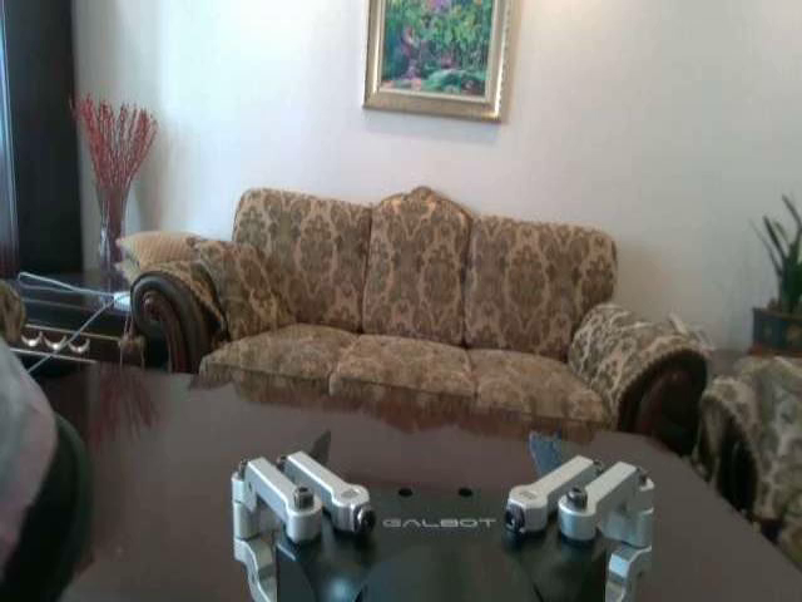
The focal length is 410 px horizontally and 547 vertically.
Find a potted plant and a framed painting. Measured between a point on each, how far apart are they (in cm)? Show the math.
Potted plant: at (778, 322), depth ≈ 207.9 cm
Framed painting: at (435, 50), depth ≈ 233.6 cm
Difference in the image plane ≈ 210.3 cm
Depth difference = 233.6 - 207.9 = 25.7 cm
Distance = √(difference in the image plane² + depth difference²) = √(210.3² + 25.7²) = 211.9 cm
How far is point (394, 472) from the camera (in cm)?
86.6
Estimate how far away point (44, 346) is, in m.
1.834
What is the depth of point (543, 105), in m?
2.335
